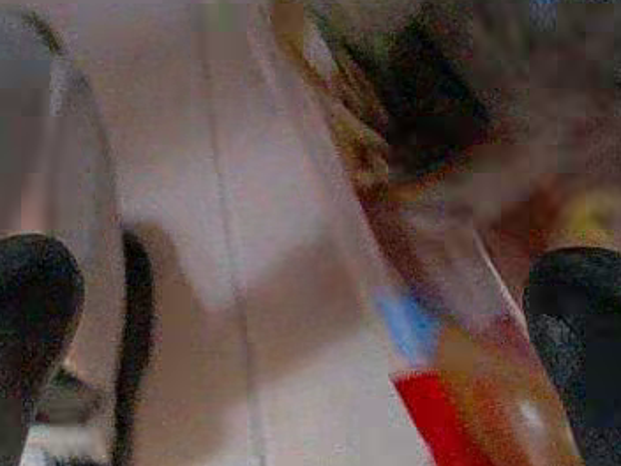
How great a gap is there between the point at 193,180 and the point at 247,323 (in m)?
0.120

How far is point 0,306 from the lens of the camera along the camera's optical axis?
0.247ft

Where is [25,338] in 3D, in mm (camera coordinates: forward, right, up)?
(84, -34, -13)

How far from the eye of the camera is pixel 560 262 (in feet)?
0.320

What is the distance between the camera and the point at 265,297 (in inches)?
21.68

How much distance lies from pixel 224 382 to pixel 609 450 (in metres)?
0.468

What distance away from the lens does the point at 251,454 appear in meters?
0.535

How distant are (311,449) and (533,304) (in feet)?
1.509

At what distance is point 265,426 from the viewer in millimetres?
539

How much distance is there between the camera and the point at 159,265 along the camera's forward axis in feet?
1.787

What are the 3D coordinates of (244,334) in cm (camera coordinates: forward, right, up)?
(54.5, -5.1, -7.7)

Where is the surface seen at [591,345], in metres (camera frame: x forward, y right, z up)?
(0.090, 0.034, -0.013)

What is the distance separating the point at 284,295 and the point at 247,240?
5.1 centimetres

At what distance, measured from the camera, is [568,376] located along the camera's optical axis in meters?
0.097

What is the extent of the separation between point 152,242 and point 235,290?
0.074 meters

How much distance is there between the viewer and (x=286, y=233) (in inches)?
21.91

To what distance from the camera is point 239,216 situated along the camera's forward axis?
559mm
